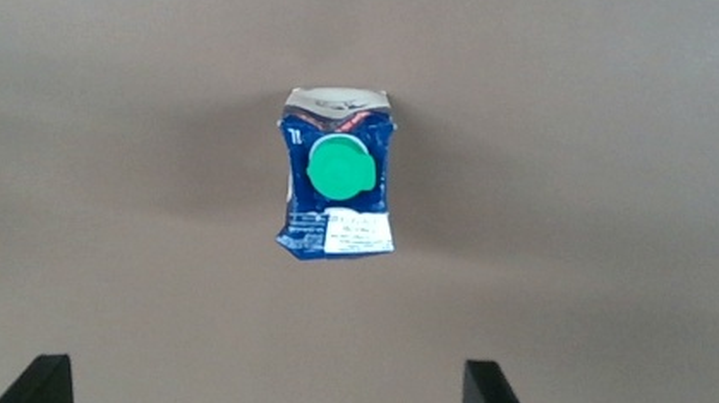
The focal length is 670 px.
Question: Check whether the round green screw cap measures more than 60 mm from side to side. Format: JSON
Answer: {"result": false}

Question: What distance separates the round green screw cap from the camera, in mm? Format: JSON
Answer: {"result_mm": 342}

